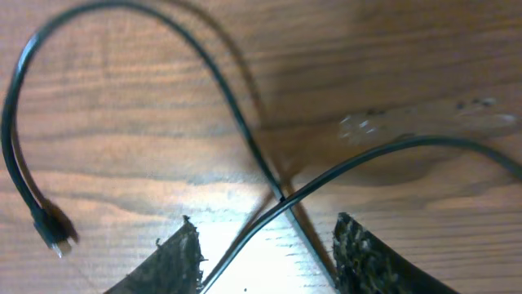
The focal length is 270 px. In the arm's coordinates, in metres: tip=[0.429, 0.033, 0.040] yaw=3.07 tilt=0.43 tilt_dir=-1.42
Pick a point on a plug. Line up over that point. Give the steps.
Plug: pixel (51, 229)
Going straight down, the gripper lands at: (268, 210)
Gap right in the picture ≈ -0.128 m
Gap up in the picture ≈ -0.016 m
Picture right, in the arm's axes = (cos(yaw), sin(yaw)) = (cos(3.07), sin(3.07)) = (-0.997, 0.072)
Picture up, in the arm's axes = (-sin(yaw), cos(yaw)) = (-0.072, -0.997)
Move = gap right × picture right + gap up × picture up = -0.128 × (-0.997, 0.072) + (-0.016) × (-0.072, -0.997) = (0.129, 0.007) m
New position = tip + move = (0.429, 0.033) + (0.129, 0.007) = (0.558, 0.040) m
Distance to move = √(0.129² + 0.007²) = 0.129 m
Already lined up (within 0.02 m)? 0.129 ≥ 0.02, so no
